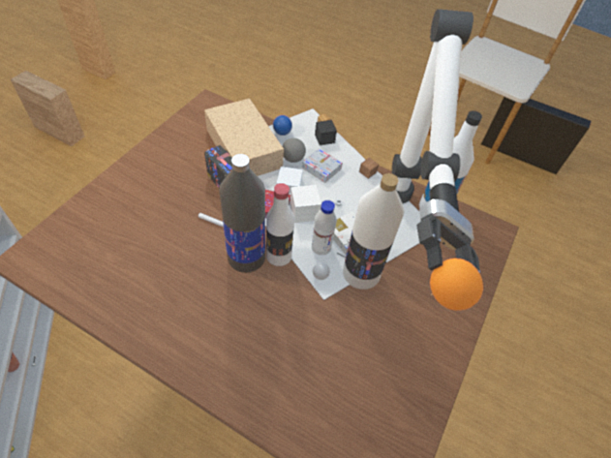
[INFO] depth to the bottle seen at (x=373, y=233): 87.8 cm
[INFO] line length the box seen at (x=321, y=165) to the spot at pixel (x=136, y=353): 64.6 cm
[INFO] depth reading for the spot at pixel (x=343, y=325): 98.6 cm
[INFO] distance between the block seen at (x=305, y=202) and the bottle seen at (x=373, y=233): 26.6 cm
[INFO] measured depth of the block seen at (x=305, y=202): 110.0 cm
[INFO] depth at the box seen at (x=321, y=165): 123.2 cm
